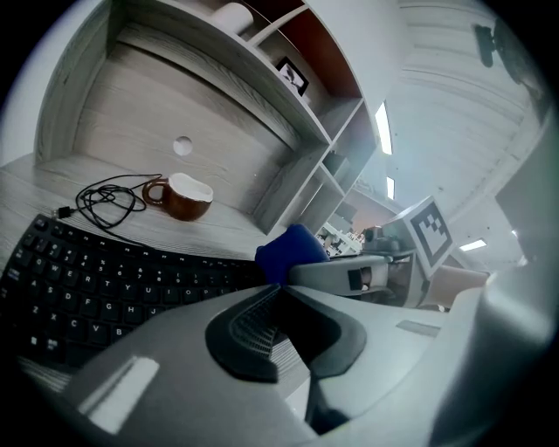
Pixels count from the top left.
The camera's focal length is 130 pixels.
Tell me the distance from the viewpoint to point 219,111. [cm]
Roughly 26.2 centimetres.

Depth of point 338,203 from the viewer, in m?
It's roughly 0.549 metres from the lens.

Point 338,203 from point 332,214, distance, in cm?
Close to 5.4 centimetres.

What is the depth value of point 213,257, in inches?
Approximately 6.5 inches.

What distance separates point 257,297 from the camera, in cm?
The camera is 8.6 centimetres from point 257,297.

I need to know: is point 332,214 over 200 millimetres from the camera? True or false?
True.

